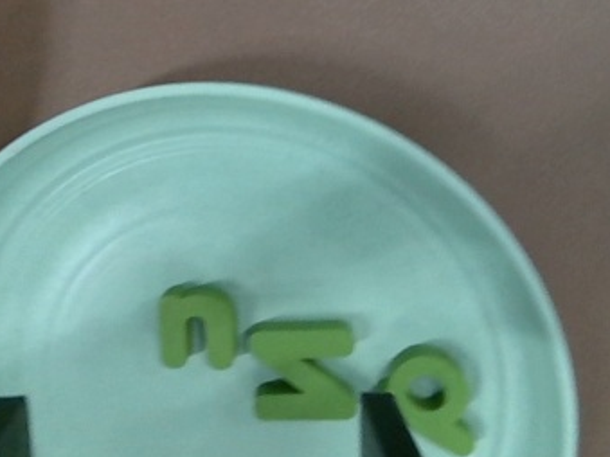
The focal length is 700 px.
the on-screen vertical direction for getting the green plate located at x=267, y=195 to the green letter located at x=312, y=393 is down
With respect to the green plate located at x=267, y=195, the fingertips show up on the left side of the frame.
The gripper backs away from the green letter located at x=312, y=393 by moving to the left.
